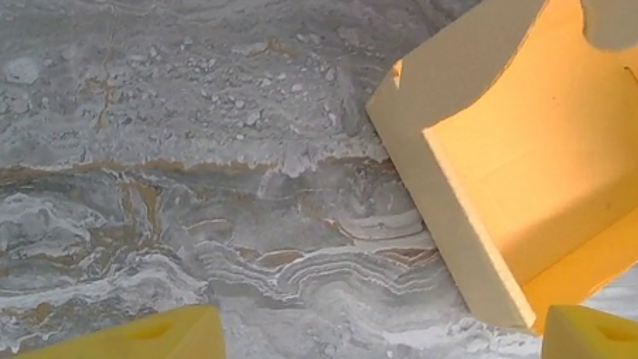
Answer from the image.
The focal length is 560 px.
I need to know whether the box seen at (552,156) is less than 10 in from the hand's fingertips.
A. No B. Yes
B

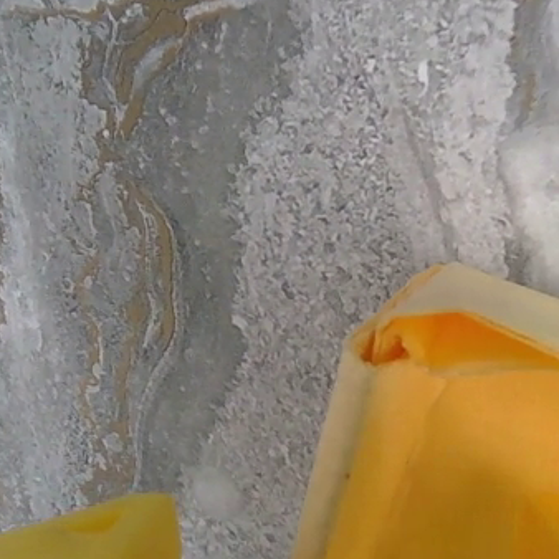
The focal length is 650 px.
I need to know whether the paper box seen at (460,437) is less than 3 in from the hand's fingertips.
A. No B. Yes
B

